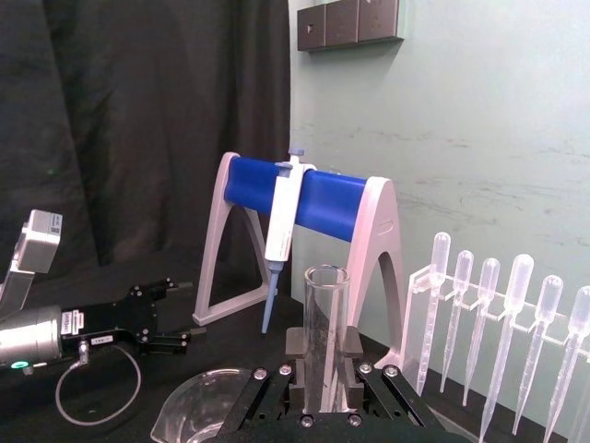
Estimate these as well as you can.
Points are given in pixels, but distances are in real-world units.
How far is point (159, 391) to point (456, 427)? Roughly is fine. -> 36 centimeters.
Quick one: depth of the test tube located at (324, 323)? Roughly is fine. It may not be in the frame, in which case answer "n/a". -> 14 centimeters.
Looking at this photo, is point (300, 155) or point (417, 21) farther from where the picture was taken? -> Point (417, 21).
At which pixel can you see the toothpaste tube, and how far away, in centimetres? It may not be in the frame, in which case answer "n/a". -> n/a
